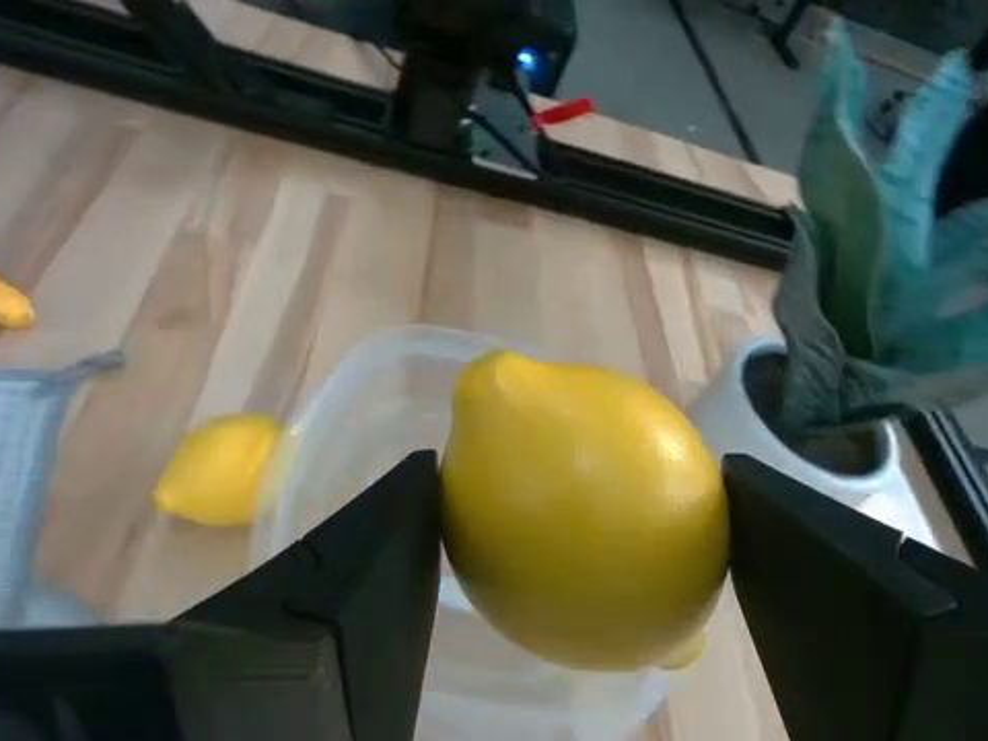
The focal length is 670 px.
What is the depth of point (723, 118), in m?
3.063
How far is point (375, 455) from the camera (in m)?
0.311
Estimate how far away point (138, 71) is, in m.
0.426
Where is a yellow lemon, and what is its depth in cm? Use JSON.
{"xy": [585, 515], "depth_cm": 8.8}
